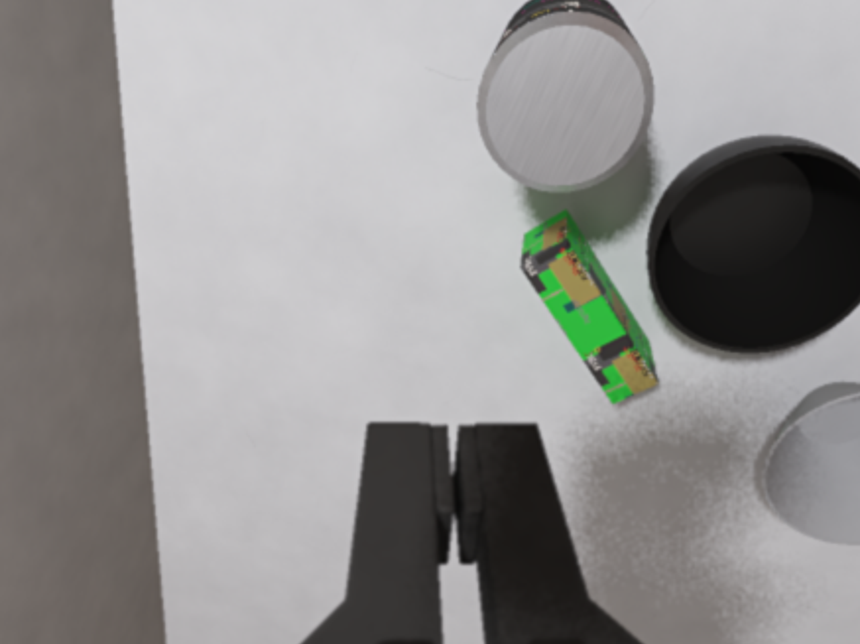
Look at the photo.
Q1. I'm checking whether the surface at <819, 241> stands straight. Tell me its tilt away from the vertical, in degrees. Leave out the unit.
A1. 25

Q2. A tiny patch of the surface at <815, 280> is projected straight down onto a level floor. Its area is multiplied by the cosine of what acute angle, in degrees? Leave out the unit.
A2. 74

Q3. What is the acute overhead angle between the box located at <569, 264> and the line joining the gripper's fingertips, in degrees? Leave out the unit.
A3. 53

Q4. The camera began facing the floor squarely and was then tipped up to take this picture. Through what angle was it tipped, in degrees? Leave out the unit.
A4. 29

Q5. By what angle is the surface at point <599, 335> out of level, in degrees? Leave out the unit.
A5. 0

